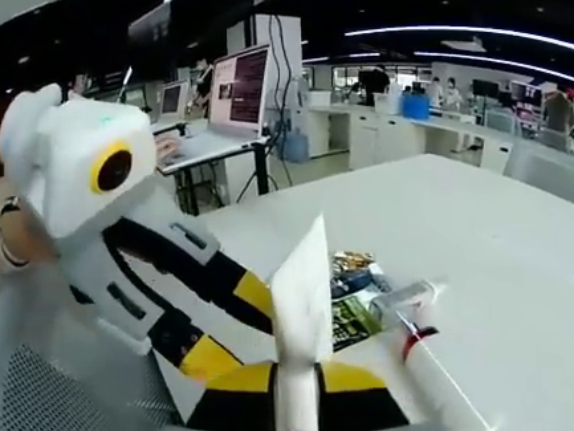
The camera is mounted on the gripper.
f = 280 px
**Question:** depth of pixel 479,257
**Answer:** 0.38 m.

**Question:** Estimate the distance between the camera and pixel 455,126.
**Answer:** 2.22 m.

**Question:** What's the straight distance from pixel 365,47 over to pixel 479,257?
**Answer:** 6.03 m.

**Question:** What is the distance between the camera and pixel 365,47?
**Answer:** 4.98 m.

**Question:** Does pixel 145,174 or pixel 361,56 sit farther from the camera?
**Answer:** Pixel 361,56.

**Question:** Pixel 220,263 is how far from the camera?
**Answer:** 0.16 m.

**Question:** what's the real distance pixel 322,74 to pixel 455,126
**Answer:** 3.86 m.

